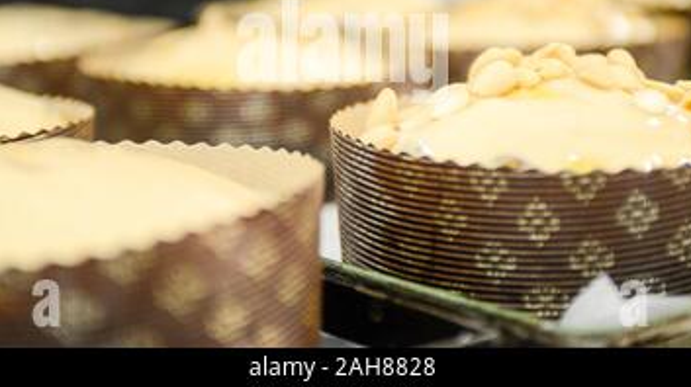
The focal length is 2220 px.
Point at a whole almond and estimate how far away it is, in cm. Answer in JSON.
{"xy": [494, 57], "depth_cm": 94.3}
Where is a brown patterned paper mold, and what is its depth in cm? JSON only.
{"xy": [218, 92], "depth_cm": 113.1}
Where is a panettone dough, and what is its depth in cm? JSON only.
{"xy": [558, 116], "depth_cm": 89.4}
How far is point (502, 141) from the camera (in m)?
0.886
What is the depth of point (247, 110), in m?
1.132
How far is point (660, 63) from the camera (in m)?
1.260
